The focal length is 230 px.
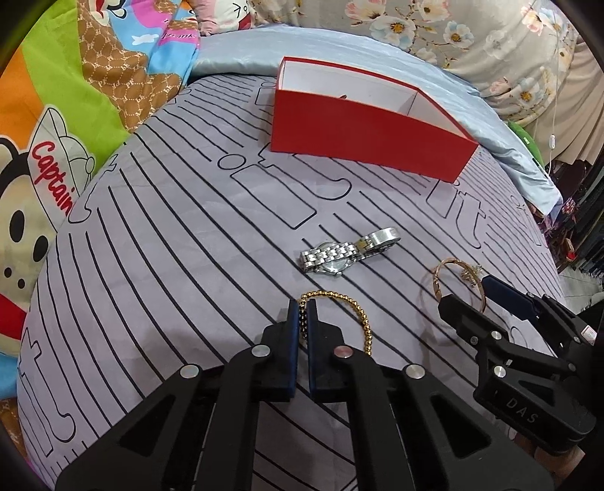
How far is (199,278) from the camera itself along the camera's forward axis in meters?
0.135

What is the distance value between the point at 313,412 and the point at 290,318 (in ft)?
0.195

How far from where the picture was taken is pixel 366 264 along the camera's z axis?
162 millimetres

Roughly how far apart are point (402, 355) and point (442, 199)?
0.177 metres

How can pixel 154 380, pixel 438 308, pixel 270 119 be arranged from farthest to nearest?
pixel 270 119 > pixel 438 308 > pixel 154 380

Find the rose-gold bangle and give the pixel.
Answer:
(440, 281)

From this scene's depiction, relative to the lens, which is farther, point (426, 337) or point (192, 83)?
point (192, 83)

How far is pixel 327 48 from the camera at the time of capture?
480mm

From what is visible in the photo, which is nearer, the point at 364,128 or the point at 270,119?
the point at 364,128

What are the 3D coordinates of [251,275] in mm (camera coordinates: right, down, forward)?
(-32, 19, 143)

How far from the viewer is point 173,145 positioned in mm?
199

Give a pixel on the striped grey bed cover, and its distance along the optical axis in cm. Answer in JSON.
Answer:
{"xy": [170, 234], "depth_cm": 14.7}

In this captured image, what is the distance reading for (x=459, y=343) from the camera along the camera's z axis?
13.5 centimetres

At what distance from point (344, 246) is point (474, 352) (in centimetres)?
13.9

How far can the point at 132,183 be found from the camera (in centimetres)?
16.5

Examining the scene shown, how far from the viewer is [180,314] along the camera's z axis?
0.397 ft

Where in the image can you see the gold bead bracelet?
(362, 321)

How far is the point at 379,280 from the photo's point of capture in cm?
15.6

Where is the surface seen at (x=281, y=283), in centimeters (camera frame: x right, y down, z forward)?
(-1.3, 2.4, 14.4)

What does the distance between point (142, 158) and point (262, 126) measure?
138 mm
